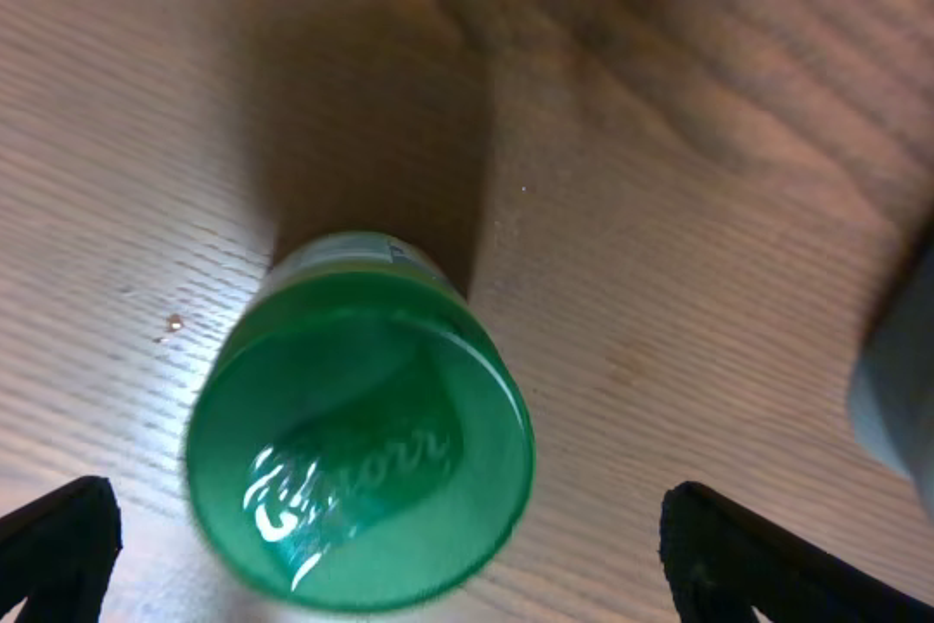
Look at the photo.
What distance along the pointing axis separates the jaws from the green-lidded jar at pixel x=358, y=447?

Ignoring sideways offset, the green-lidded jar at pixel x=358, y=447 is ahead of the fingertips along the gripper's pointing direction by 0.4 inches.

